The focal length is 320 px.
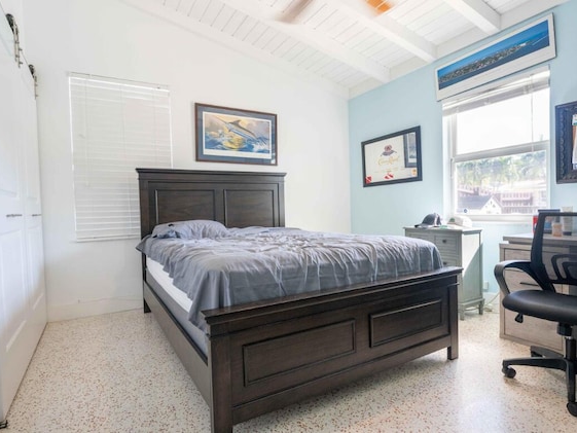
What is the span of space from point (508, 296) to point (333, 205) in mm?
2806

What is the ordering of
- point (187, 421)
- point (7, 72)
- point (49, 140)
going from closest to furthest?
point (187, 421)
point (7, 72)
point (49, 140)

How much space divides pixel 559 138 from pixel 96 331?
4.07m

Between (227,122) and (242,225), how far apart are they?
4.00 ft

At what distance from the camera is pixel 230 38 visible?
12.1 feet

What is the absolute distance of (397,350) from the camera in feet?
6.04

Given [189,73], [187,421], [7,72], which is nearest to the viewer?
[187,421]

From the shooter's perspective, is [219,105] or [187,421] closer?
[187,421]

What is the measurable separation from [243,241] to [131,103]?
2.02 m

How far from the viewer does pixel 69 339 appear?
97.0 inches

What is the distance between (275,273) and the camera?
1.51 m

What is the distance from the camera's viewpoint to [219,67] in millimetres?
3676

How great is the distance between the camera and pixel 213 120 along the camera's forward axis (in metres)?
3.61

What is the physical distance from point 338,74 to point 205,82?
1.78 meters

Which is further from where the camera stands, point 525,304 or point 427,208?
point 427,208

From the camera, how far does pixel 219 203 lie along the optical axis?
11.4 feet

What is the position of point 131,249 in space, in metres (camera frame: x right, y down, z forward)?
(-1.63, 0.34, 3.23)

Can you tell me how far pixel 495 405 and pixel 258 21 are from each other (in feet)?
12.2

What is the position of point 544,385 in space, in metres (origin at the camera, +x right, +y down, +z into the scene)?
(1.39, 0.92, 1.81)

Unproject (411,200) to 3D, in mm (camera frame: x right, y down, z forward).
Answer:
(1437, -193, 3805)

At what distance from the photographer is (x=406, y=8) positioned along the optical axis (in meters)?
3.01

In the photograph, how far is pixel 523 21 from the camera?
277 cm

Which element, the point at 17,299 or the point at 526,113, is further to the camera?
the point at 526,113
